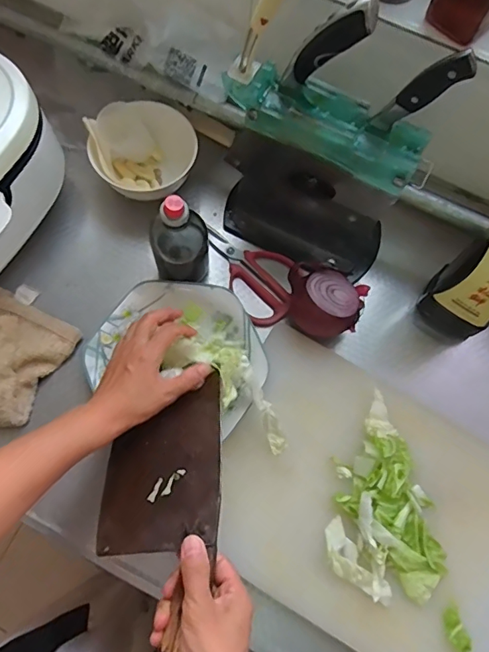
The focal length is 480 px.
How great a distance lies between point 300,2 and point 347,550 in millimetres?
600

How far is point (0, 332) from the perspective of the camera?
22.46 inches

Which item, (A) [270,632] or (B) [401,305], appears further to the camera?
(B) [401,305]

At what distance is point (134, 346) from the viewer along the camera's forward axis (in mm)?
499

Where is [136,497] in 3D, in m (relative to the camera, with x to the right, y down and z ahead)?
(-0.101, 0.160, 0.446)

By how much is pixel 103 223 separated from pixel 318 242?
314 millimetres

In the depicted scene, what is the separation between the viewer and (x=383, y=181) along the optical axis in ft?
1.568

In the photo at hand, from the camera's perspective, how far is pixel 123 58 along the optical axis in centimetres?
58.4

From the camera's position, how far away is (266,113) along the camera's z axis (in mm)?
480

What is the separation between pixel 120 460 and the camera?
1.569 feet

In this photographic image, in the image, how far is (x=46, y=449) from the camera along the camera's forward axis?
1.330 ft

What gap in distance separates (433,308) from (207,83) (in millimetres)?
399

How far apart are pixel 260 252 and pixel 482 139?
38.8 cm

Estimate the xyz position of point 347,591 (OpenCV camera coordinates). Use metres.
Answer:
(0.111, 0.287, 0.517)

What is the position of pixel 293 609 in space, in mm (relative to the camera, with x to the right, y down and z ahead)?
(53, 306, 516)

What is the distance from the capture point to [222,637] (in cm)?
34.3

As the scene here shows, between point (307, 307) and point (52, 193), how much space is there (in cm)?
34.1

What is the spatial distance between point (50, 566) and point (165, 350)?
1078 mm

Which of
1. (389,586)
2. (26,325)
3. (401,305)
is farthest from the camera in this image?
(401,305)

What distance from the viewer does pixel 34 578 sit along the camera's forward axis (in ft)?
4.129

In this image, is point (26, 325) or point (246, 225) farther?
point (246, 225)

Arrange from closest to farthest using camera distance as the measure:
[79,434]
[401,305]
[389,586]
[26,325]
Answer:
[79,434] < [389,586] < [26,325] < [401,305]

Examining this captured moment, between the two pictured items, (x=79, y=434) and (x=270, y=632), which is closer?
(x=79, y=434)
